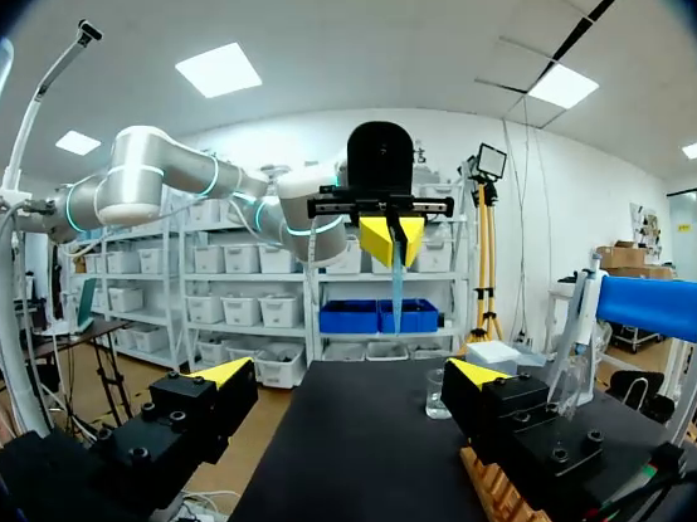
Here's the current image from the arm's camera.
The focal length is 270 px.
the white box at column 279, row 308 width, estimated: 0.30 m.
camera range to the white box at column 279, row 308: 1.94 m.
